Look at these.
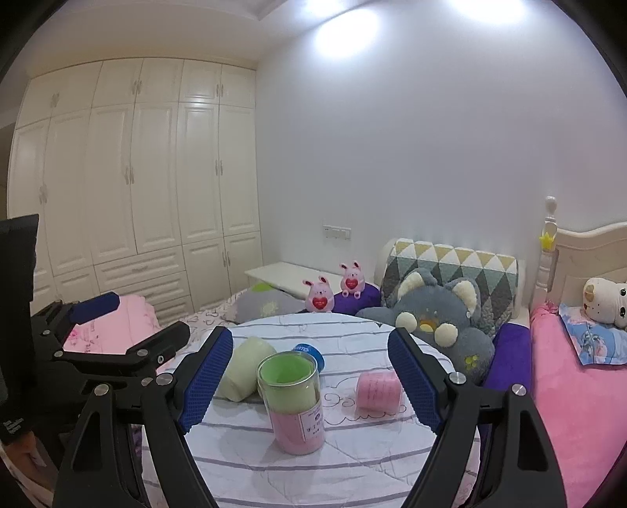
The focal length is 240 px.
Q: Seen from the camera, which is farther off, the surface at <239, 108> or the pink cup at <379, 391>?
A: the surface at <239, 108>
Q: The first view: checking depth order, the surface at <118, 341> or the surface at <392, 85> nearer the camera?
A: the surface at <118, 341>
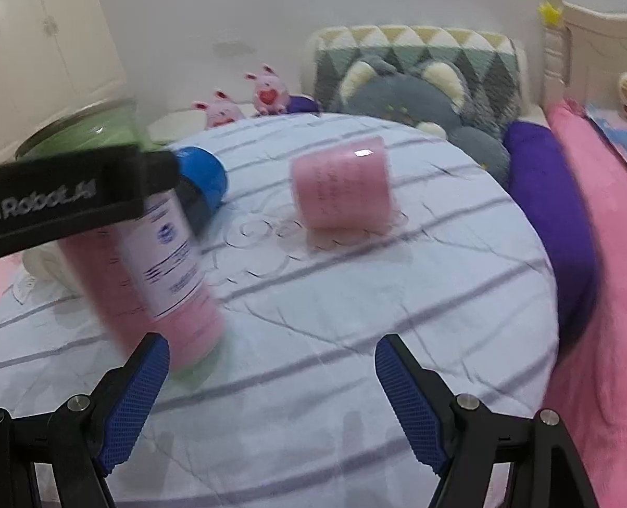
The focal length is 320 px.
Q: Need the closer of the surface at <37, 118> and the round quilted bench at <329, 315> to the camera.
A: the round quilted bench at <329, 315>
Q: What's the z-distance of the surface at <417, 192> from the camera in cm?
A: 26.1 centimetres
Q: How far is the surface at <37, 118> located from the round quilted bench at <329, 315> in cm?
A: 196.7 centimetres
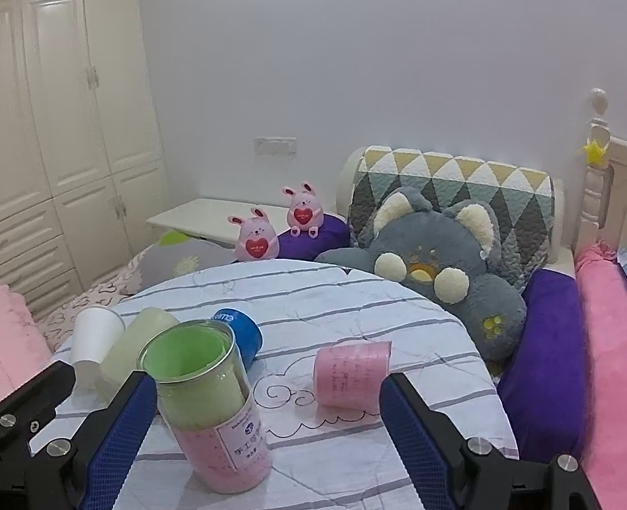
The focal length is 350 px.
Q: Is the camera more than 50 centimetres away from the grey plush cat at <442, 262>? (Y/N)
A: Y
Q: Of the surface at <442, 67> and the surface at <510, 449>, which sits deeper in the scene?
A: the surface at <442, 67>
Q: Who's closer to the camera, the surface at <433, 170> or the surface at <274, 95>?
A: the surface at <433, 170>
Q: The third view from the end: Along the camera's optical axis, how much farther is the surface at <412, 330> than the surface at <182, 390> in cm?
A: 79.9 centimetres
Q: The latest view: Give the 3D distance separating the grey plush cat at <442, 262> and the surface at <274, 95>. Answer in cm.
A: 101.7 centimetres
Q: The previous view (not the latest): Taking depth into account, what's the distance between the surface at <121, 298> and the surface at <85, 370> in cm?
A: 10.4 centimetres
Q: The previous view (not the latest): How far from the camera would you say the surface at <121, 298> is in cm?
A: 12.2 centimetres
